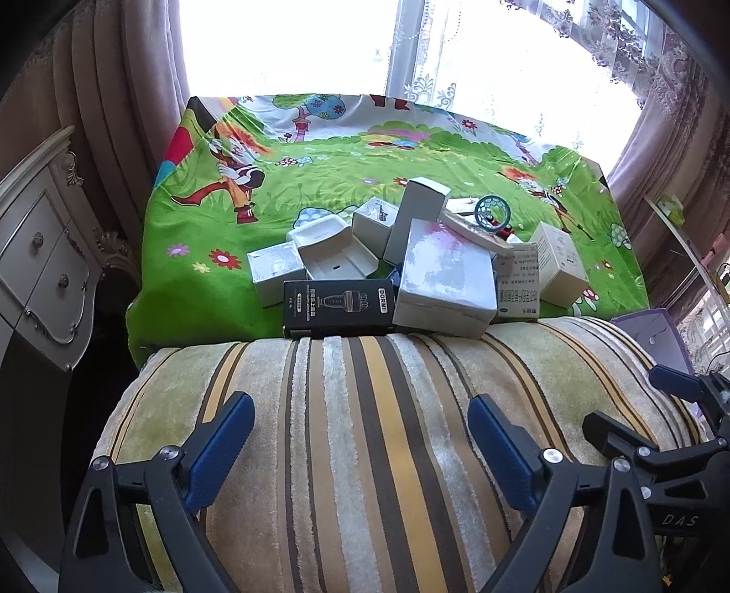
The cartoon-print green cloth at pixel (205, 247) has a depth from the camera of 25.0 cm.
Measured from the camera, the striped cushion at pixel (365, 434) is 11.7 cm away.
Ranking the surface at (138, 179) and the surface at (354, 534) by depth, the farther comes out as the surface at (138, 179).
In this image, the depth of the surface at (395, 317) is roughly 18.8 cm.
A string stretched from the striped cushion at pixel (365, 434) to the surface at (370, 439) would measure 0.4 cm.
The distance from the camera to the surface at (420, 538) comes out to 8.0 cm.
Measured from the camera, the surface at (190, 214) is 26.0 cm away.
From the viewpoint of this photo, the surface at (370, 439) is 11.5 cm away.
